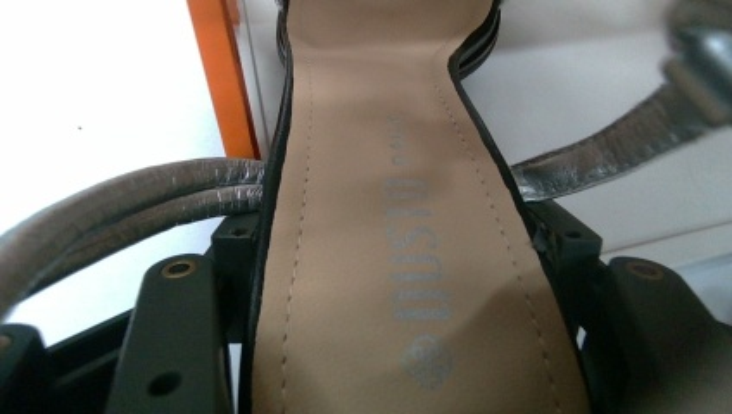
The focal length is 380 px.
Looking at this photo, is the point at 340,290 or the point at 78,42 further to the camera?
the point at 78,42

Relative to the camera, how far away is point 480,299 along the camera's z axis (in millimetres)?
62

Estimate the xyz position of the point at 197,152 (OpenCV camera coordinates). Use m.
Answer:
(-0.063, -0.020, 0.139)

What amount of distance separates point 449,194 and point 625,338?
0.038 meters

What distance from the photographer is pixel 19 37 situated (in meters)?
0.158

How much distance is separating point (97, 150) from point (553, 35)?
0.205m

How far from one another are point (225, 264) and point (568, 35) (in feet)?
0.631

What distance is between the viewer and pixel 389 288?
6.2cm

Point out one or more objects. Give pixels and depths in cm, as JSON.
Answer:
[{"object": "sandal", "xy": [389, 259], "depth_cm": 6.6}]

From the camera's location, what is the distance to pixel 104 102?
14.6 cm

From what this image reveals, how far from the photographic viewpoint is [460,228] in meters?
0.071

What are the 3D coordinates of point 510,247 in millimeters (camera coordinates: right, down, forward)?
(26, 7, 69)

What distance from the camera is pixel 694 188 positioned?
0.466 ft

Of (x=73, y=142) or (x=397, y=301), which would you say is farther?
(x=73, y=142)

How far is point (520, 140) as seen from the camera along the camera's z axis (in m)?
0.145

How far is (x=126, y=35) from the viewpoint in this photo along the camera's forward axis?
6.43 inches

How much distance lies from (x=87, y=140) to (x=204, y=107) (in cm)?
4.3

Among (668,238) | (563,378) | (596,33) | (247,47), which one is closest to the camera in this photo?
(563,378)
